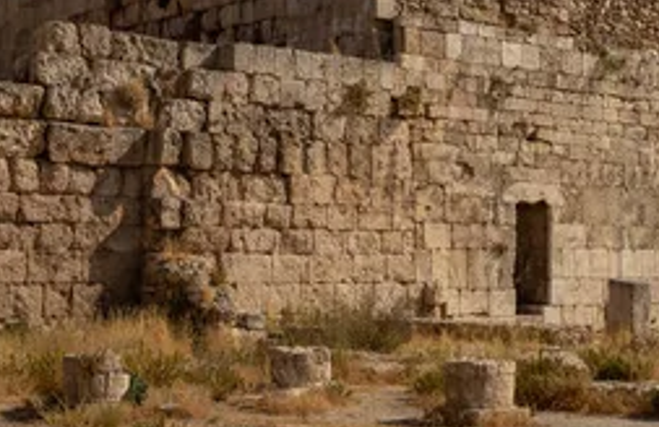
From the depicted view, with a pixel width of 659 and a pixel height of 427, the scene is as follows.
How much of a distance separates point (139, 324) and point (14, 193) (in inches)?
67.4

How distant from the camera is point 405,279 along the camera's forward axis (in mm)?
16215

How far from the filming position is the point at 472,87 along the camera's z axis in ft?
55.7

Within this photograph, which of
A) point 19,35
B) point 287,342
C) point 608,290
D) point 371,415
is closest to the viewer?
point 371,415

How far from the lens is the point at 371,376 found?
12862mm

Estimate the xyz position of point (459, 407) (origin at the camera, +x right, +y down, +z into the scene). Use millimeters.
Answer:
(959, 1426, 10503)

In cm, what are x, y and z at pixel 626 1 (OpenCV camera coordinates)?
(405, -290, 1916)

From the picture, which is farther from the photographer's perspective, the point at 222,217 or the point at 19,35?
the point at 19,35

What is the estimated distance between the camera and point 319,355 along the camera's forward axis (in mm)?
11674

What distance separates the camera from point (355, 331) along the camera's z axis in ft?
47.2

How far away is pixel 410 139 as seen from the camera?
16.4 m

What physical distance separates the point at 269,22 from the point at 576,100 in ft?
13.2

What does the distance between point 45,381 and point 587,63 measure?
9512mm

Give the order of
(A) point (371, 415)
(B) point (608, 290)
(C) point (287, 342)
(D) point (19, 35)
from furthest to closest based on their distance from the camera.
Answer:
(D) point (19, 35), (B) point (608, 290), (C) point (287, 342), (A) point (371, 415)

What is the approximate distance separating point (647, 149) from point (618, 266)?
5.67 ft

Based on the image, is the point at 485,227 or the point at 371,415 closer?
the point at 371,415

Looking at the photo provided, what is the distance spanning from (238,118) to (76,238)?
7.07 feet

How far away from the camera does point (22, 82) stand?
14.0 m

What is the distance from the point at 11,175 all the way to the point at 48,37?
4.88 feet

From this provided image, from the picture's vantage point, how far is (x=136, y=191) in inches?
567

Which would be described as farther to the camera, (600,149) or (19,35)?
(19,35)

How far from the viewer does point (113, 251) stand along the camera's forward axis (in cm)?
1421

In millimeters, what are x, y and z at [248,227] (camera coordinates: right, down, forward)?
(-829, 145, 14926)
